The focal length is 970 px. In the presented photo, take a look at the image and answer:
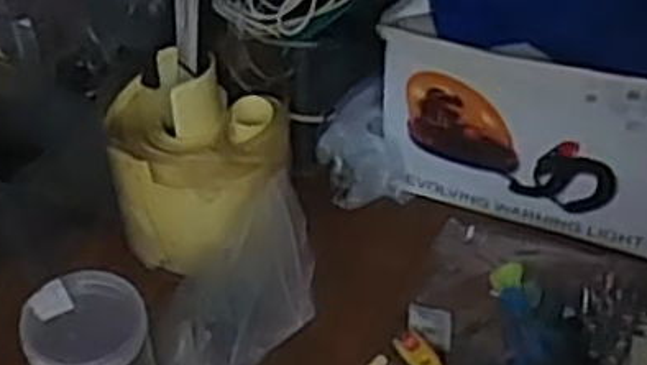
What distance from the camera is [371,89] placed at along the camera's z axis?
677 mm

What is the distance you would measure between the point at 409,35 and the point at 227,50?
0.428 ft

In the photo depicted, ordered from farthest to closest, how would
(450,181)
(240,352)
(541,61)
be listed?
(450,181) → (541,61) → (240,352)

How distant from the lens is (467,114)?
0.644 meters

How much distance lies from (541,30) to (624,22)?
0.160 feet

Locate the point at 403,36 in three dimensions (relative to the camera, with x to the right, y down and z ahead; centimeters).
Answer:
(5.0, -9.2, 62.7)

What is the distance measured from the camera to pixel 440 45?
24.25 inches

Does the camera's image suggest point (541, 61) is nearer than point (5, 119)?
Yes

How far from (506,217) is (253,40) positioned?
8.54 inches

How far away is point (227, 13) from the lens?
0.646 meters

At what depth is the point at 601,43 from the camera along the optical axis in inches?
23.98

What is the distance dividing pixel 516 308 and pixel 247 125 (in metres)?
0.213

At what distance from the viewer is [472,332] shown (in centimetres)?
59.0

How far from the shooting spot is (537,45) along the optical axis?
617 millimetres

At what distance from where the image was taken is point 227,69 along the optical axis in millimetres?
683

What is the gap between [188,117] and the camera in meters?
0.626

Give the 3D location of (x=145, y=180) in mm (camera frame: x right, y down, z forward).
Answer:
(-112, -2, 603)

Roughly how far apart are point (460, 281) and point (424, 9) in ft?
0.578

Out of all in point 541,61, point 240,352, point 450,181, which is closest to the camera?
point 240,352

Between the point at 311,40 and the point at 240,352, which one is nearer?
the point at 240,352

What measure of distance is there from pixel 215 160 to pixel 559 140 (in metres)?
0.219

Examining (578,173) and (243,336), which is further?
(578,173)

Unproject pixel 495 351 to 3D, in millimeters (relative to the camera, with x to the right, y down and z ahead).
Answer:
(103, 102, 585)
